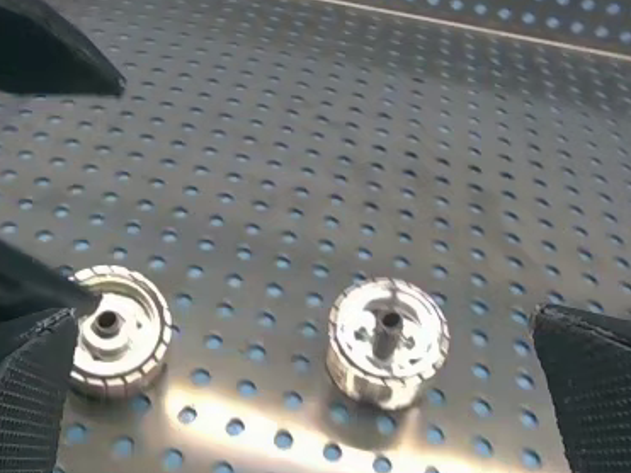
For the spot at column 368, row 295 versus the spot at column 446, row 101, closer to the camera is the spot at column 368, row 295.
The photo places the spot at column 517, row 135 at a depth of 37.5 cm.
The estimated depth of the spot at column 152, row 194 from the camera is 28.8 cm.
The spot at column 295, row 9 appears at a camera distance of 45.1 cm.
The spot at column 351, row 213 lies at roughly 30.2 cm from the camera.
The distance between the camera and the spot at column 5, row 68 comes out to 18.3 cm.
